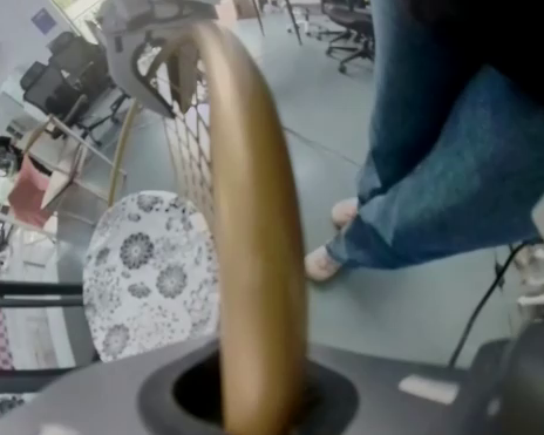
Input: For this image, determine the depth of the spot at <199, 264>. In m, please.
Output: 0.284 meters
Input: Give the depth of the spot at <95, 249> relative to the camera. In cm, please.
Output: 30.8 centimeters
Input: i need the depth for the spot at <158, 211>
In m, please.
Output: 0.333 meters
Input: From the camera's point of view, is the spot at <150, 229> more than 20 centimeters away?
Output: Yep
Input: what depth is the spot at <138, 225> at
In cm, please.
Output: 32.9 centimeters
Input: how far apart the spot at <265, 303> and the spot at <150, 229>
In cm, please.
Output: 38.6 centimeters
